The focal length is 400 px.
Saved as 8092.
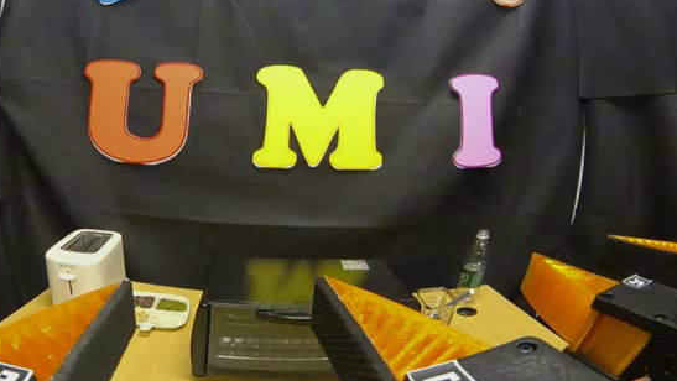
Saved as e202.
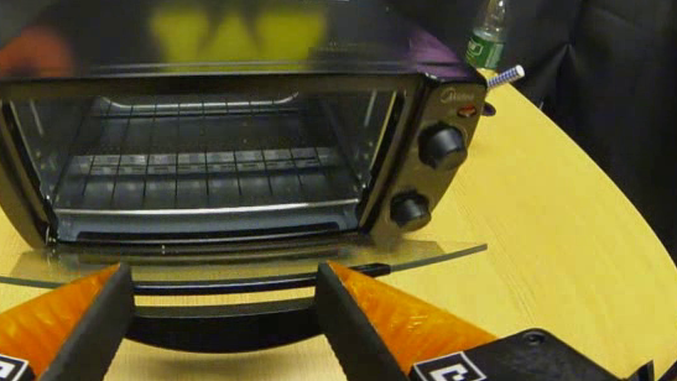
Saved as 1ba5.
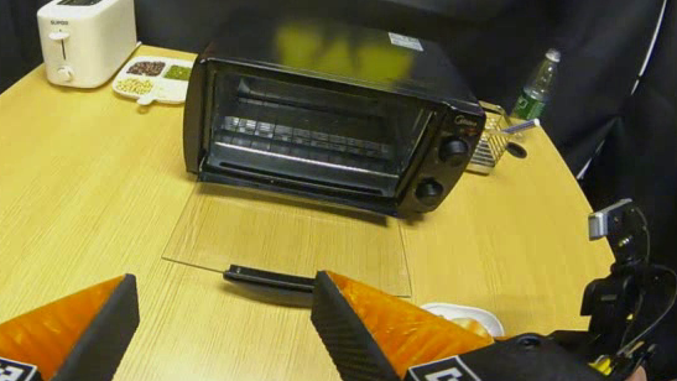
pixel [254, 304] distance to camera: 382 mm.
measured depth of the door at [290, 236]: 457 mm.
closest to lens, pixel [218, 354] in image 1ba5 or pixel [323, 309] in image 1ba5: Pixel [323, 309] in image 1ba5.
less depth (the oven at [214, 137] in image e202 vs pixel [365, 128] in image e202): Pixel [365, 128] in image e202.
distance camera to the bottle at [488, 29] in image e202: 527 mm.
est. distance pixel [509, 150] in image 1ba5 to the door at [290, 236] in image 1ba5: 479 mm.
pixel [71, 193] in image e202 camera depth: 249 mm.
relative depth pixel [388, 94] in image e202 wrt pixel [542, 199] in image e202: -186 mm.
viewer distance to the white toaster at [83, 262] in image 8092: 601 mm.
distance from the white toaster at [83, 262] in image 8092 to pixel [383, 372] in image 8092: 694 mm.
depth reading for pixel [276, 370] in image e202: 249 mm.
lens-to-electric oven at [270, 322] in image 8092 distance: 521 mm.
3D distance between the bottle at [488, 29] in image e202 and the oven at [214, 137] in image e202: 448 mm.
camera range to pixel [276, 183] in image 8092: 982 mm.
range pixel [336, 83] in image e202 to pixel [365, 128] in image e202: 89 mm.
